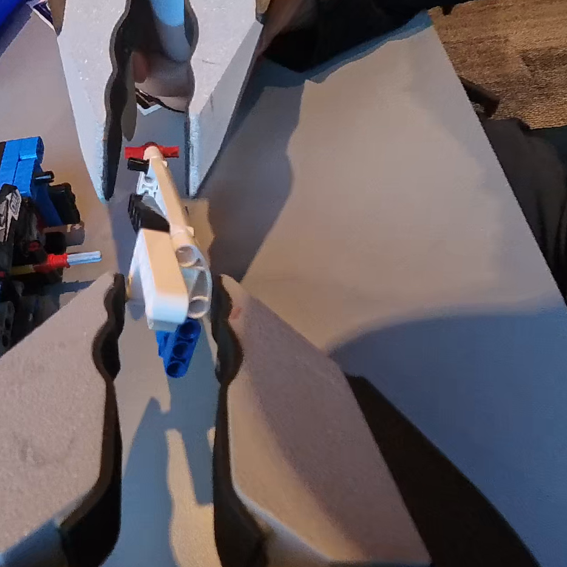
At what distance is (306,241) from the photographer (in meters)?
0.242

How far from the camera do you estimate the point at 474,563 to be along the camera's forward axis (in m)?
0.068

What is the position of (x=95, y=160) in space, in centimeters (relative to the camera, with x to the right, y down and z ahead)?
(-6.9, -4.4, 16.9)

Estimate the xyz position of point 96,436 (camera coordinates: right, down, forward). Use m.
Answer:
(-0.031, 0.025, 0.074)

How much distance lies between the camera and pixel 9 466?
6.6cm

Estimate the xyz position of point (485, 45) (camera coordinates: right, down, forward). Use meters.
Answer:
(0.511, -0.641, 1.577)

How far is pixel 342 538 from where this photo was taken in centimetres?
6.7

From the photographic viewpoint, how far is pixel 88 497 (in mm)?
64

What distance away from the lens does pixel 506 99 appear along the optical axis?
1434 mm

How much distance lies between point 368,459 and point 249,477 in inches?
0.77

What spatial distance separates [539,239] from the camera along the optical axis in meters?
0.364

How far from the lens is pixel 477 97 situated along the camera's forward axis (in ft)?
4.217

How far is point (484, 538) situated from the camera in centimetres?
7.2
